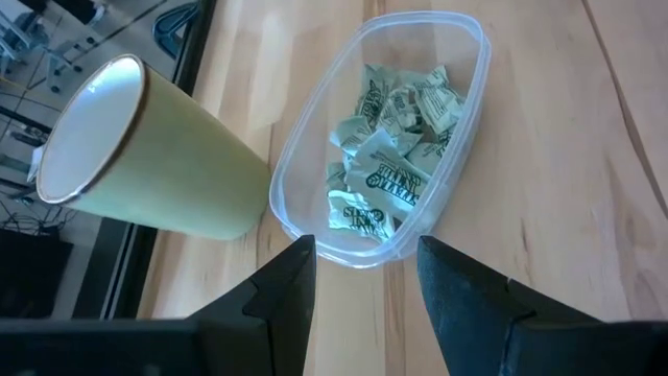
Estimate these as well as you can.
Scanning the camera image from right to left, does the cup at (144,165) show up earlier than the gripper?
No
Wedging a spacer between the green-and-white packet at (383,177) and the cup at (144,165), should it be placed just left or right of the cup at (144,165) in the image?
Right
